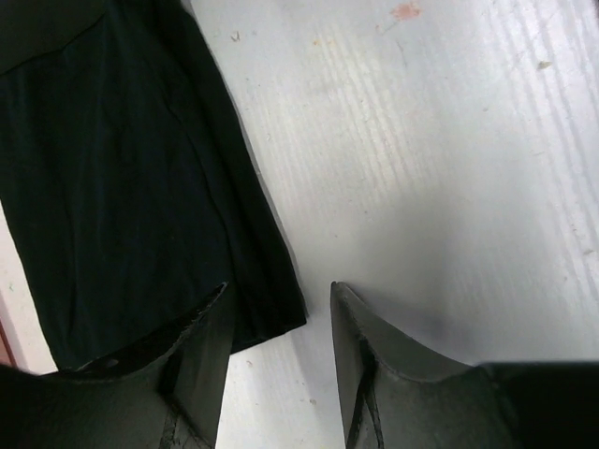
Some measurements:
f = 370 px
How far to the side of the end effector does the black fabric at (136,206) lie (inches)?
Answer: Left 3 in
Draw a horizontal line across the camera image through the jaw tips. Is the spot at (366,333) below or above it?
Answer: Below
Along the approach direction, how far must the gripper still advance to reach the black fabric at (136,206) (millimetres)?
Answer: 54 mm
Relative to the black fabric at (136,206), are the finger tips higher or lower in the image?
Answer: Lower
